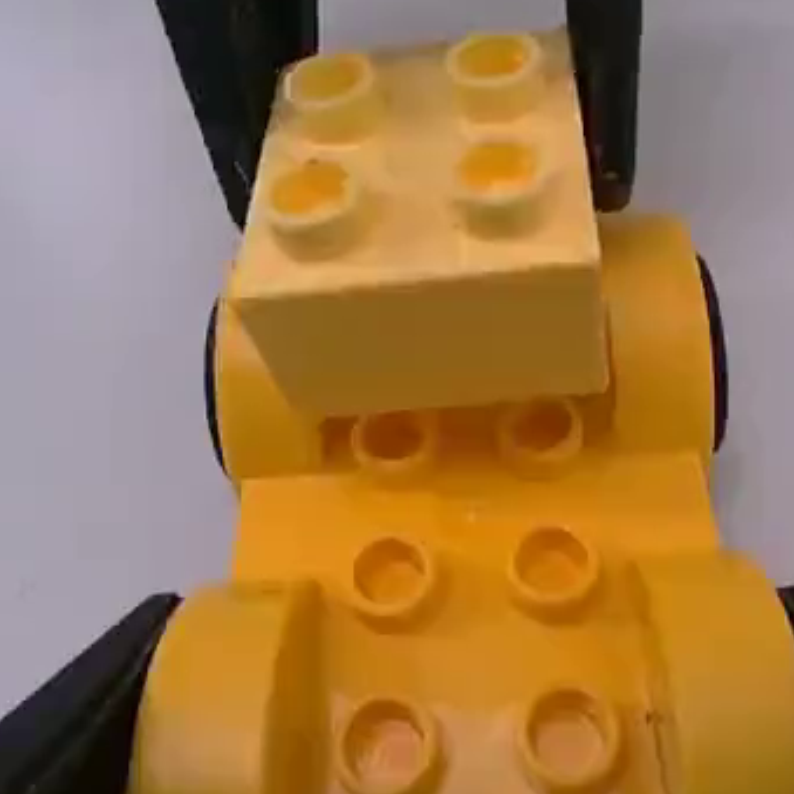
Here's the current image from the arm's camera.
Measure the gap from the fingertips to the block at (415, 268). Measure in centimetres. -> 4.2
